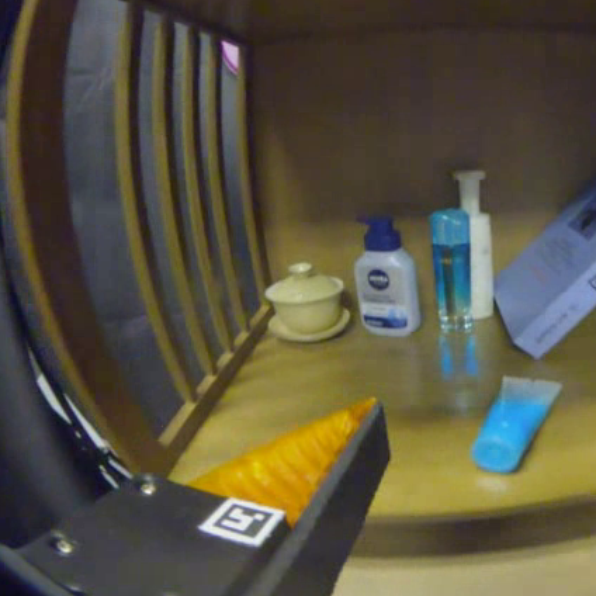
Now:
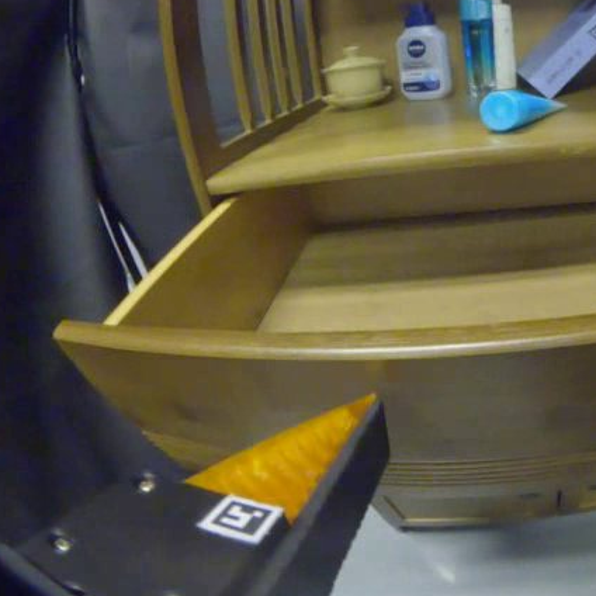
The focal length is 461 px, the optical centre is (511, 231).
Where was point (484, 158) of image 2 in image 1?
[481, 514]
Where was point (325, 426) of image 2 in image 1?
on the gripper
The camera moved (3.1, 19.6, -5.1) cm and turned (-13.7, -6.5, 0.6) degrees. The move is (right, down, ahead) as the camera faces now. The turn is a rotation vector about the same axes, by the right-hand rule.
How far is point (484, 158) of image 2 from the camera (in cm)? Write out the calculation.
Same point in image 1: (481, 514)
Lens distortion: too large to triangulate
Depth ≈ 32.1 cm
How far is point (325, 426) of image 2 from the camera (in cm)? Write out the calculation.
Same point in image 1: it moves with the camera, so can't triangulate
Depth ≈ 11.7 cm
